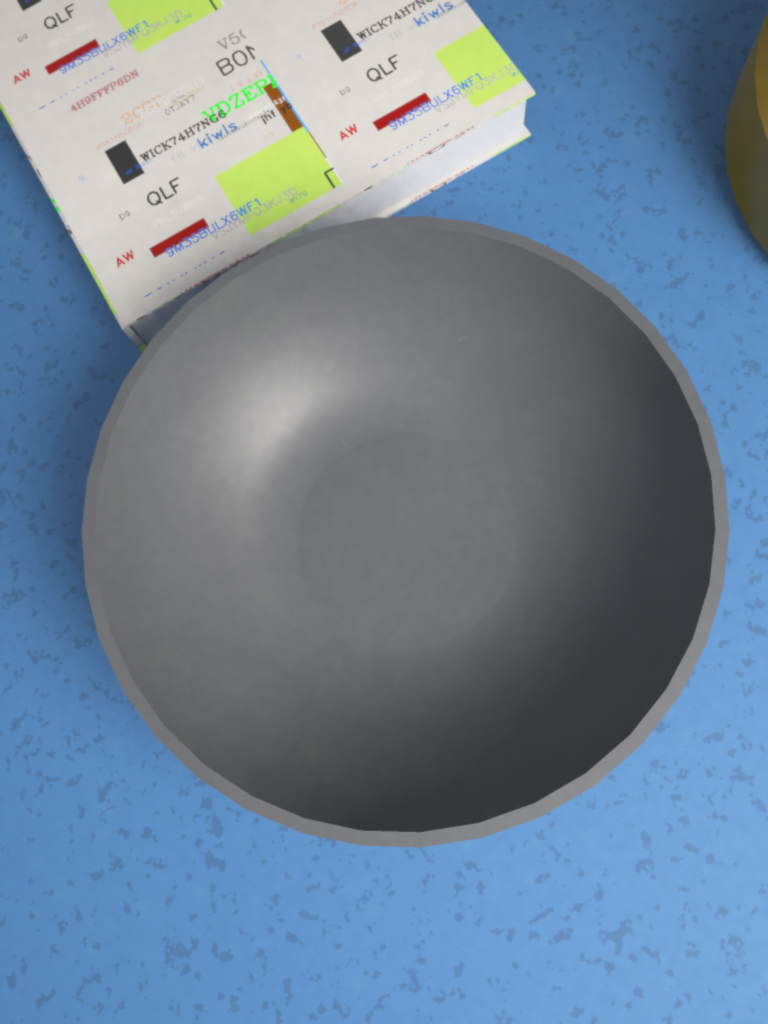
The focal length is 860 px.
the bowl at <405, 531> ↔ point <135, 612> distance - 0.07 m
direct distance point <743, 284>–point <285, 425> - 0.14 m
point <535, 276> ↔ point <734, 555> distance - 0.09 m
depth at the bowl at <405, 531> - 0.24 m
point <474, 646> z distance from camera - 0.23 m
